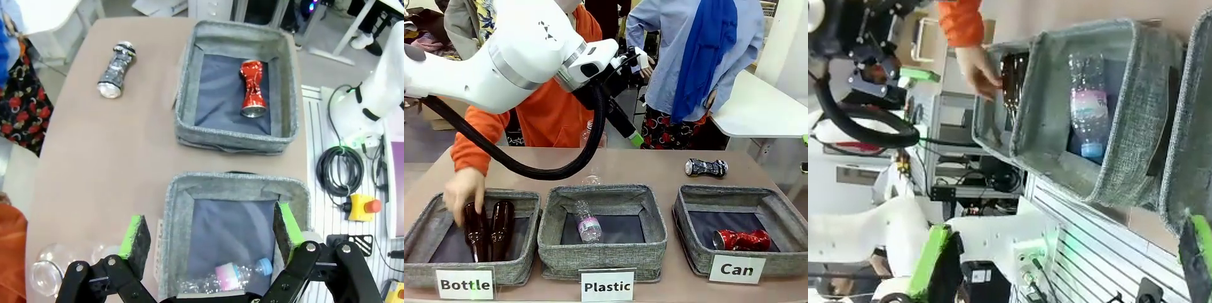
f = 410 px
Input: Can you tell me whether the basket at <1195, 124> or the surface at <941, 180> is closer to the camera?
Output: basket at <1195, 124>
Input: Which lies at a shorter distance from the camera: the surface at <1063, 8> or the surface at <1179, 143>?
Output: surface at <1179, 143>
Input: please estimate depth for the surface at <1203, 17>
(in centimetres) Leave out the unit.
Output: 33.7
Input: Depth reading at the surface at <994, 168> in centimetres? Leave out the unit.
Output: 263.8
Input: Estimate, in the real 3D scene, the distance from the basket at <1195, 124> to the surface at <941, 180>. (in centimetres) Leave out the unit.
Output: 226.5
